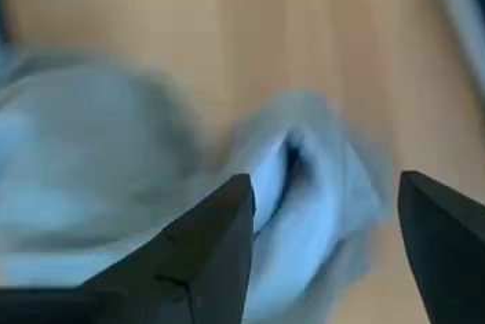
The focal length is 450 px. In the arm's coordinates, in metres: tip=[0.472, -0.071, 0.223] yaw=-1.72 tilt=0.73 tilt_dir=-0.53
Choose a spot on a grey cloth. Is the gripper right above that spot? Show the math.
Grey cloth: pixel (64, 145)
Where the gripper would land: (192, 243)
Offset right in the image ≈ -0.090 m
Offset up in the image ≈ 0.061 m
Image right, in the arm's axes = (cos(yaw), sin(yaw)) = (cos(-1.72), sin(-1.72)) = (-0.149, -0.989)
Image up, in the arm's axes = (-sin(yaw), cos(yaw)) = (0.989, -0.149)
Move = offset right × image right + offset up × image up = -0.090 × (-0.149, -0.989) + 0.061 × (0.989, -0.149) = (0.074, 0.080) m
Target = tip + move = (0.472, -0.071) + (0.074, 0.080) = (0.546, 0.009) m
Length of the move = √(0.074² + 0.080²) = 0.109 m
Lined up (within 0.02 m)? 0.109 ≥ 0.02, so no
